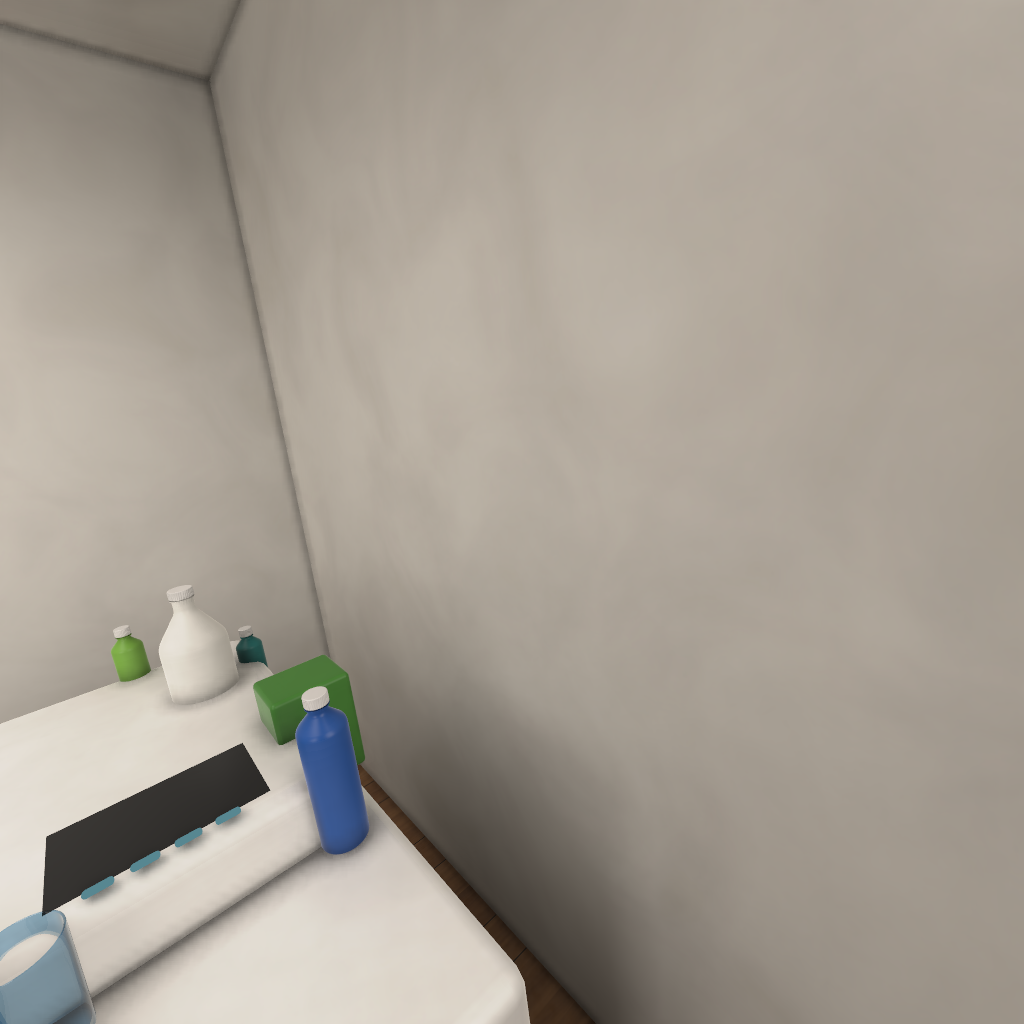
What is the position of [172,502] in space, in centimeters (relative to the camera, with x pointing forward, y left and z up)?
(169.0, 113.9, 3.2)

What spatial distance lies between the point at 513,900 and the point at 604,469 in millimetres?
1266

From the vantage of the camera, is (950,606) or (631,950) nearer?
(950,606)

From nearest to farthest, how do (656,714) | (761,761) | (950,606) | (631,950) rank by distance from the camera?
(950,606) < (761,761) < (656,714) < (631,950)

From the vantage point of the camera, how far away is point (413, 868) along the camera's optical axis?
68.6 centimetres

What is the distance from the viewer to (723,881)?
0.798 meters

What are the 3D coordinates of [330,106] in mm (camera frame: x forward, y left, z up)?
(1133, 408, 911)

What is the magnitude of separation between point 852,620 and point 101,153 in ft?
7.169

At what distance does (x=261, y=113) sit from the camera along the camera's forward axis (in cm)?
140.5

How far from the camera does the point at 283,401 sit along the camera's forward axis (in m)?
1.815

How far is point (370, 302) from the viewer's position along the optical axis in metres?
1.200

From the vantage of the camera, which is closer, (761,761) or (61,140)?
(761,761)

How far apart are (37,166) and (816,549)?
6.940 ft

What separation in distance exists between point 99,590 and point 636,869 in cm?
171.5

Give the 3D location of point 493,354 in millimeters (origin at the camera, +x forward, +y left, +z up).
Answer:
(917, 34, 287)

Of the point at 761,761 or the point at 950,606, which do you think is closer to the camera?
the point at 950,606

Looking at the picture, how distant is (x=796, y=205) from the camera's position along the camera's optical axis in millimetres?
518

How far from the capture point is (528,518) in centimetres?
95.0

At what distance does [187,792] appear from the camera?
28.30 inches

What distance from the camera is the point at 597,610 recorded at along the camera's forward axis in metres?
0.869

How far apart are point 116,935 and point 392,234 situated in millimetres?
1194

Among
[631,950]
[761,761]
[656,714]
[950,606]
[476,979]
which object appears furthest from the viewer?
[631,950]

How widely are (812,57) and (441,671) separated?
4.365 ft
